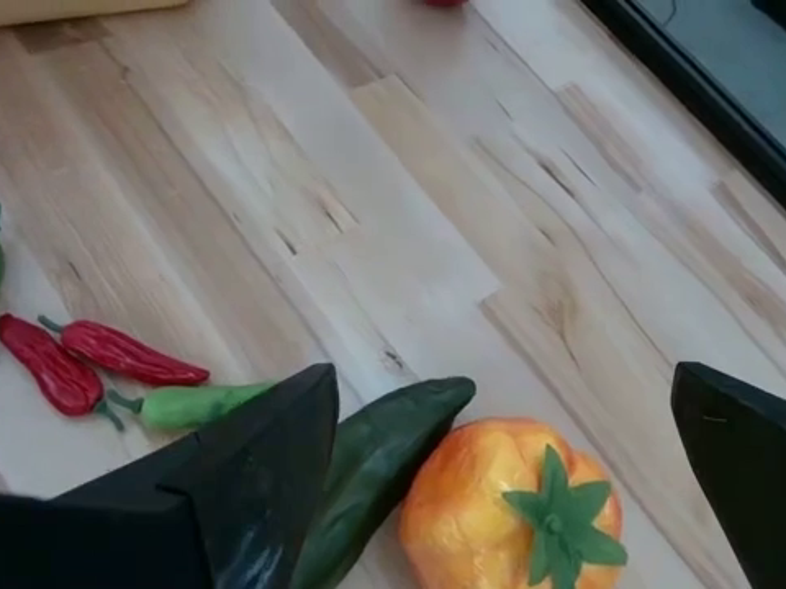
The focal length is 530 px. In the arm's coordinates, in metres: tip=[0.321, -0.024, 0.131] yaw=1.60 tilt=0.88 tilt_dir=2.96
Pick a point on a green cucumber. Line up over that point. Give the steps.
Green cucumber: at (380, 467)
Where the gripper would land: (422, 473)
Gap right in the image ≈ -0.014 m
Gap up in the image ≈ 0.004 m
Image right, in the arm's axes = (cos(yaw), sin(yaw)) = (cos(1.60), sin(1.60)) = (-0.029, 1.000)
Image up, in the arm's axes = (-sin(yaw), cos(yaw)) = (-1.000, -0.029)
Move = gap right × image right + gap up × image up = -0.014 × (-0.029, 1.000) + 0.004 × (-1.000, -0.029) = (-0.004, -0.014) m
Goal = tip + move = (0.321, -0.024) + (-0.004, -0.014) = (0.317, -0.038) m
Length of the move = √((-0.004)² + (-0.014)²) = 0.015 m
Already lined up (within 0.02 m)? 0.015 < 0.02, so yes
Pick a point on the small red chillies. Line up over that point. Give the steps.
Small red chillies: at (59, 368)
Where the gripper would land: (422, 473)
Gap right in the image ≈ -0.139 m
Gap up in the image ≈ 0.035 m
Image right, in the arm's axes = (cos(yaw), sin(yaw)) = (cos(1.60), sin(1.60)) = (-0.029, 1.000)
Image up, in the arm's axes = (-sin(yaw), cos(yaw)) = (-1.000, -0.029)
Move = gap right × image right + gap up × image up = -0.139 × (-0.029, 1.000) + 0.035 × (-1.000, -0.029) = (-0.031, -0.140) m
Goal = tip + move = (0.321, -0.024) + (-0.031, -0.140) = (0.290, -0.164) m
Length of the move = √((-0.031)² + (-0.140)²) = 0.143 m
Already lined up (within 0.02 m)? 0.143 ≥ 0.02, so no
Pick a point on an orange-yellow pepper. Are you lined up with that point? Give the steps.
Orange-yellow pepper: at (524, 503)
Where the gripper would land: (422, 473)
Gap right in the image ≈ 0.030 m
Gap up in the image ≈ -0.012 m
Image right, in the arm's axes = (cos(yaw), sin(yaw)) = (cos(1.60), sin(1.60)) = (-0.029, 1.000)
Image up, in the arm's axes = (-sin(yaw), cos(yaw)) = (-1.000, -0.029)
Move = gap right × image right + gap up × image up = 0.030 × (-0.029, 1.000) + (-0.012) × (-1.000, -0.029) = (0.011, 0.030) m
Goal = tip + move = (0.321, -0.024) + (0.011, 0.030) = (0.332, 0.006) m
Length of the move = √(0.011² + 0.030²) = 0.032 m
Lined up (within 0.02 m)? 0.032 ≥ 0.02, so no
